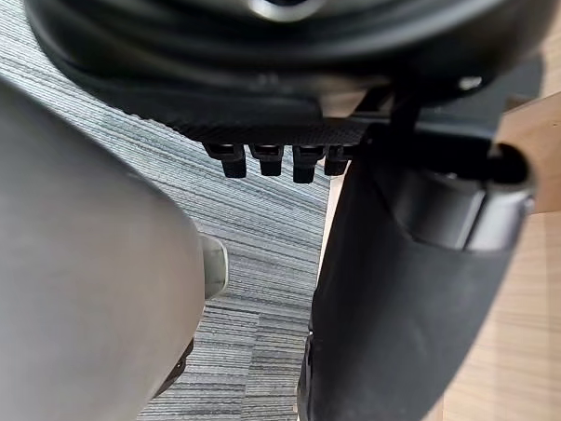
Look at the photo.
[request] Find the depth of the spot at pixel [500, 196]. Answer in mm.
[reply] It's about 39 millimetres away.
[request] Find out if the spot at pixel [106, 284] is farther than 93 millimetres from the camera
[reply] No
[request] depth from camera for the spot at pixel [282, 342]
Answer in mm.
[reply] 520 millimetres, roughly.
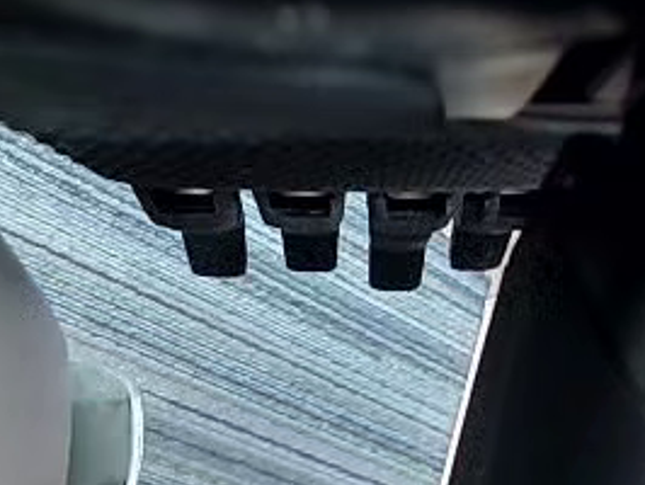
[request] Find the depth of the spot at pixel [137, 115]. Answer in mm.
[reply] It's about 62 millimetres away.
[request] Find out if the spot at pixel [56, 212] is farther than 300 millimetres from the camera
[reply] Yes
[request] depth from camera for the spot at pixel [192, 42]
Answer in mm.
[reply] 52 millimetres, roughly.
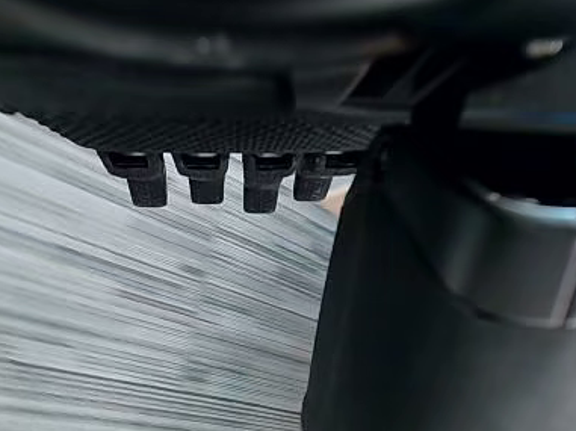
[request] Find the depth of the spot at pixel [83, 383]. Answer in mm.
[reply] It's about 562 millimetres away.
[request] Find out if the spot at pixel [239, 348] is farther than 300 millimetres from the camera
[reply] Yes
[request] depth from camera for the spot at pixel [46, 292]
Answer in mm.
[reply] 548 millimetres, roughly.
